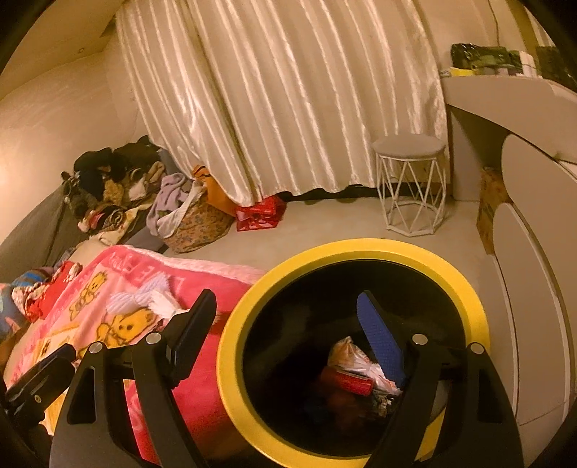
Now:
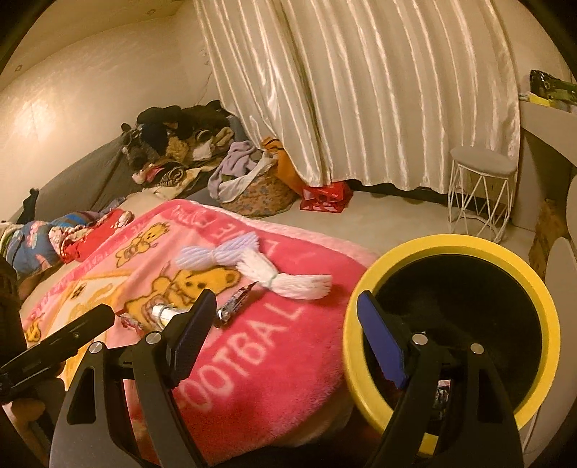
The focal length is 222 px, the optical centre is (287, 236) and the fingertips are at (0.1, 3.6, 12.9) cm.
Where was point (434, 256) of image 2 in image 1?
[320, 268]
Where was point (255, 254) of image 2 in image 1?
[161, 294]
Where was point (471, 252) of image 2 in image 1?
[361, 255]
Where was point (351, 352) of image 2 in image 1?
[223, 382]
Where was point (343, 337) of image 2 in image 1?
[217, 368]
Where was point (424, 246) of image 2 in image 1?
[306, 259]
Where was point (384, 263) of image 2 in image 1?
[261, 285]
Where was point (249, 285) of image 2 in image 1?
[158, 322]
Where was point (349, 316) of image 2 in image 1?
[222, 347]
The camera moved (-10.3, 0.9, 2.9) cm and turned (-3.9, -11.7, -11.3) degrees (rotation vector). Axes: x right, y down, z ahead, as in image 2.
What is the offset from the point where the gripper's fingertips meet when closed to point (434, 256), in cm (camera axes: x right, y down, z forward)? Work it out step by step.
Match in image 1: (320, 268)
Lens distortion: too large to triangulate
Depth by eye ~ 24.6 cm
Right of the camera ~ 19.6 cm
Down from the camera ~ 2.7 cm
Offset = (right, down, depth) - fingertips = (19.6, 2.7, 24.6) - (0.1, 3.6, 12.9) = (19.5, -0.9, 11.7) cm
Between the fingers? no
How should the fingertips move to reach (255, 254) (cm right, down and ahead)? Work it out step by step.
Match in image 1: (161, 294)
Lens distortion: too large to triangulate
Depth by eye ~ 31.4 cm
Right of the camera = (x - centre x) * depth / focal length = (255 - 287) * 31.4 / 222 = -4.5 cm
Down from the camera = (y - centre y) * depth / focal length = (254 - 236) * 31.4 / 222 = 2.5 cm
Offset = (right, down, depth) - fingertips = (-4.5, 2.5, 31.4) - (0.1, 3.6, 12.9) = (-4.6, -1.1, 18.5) cm
Between the fingers? no
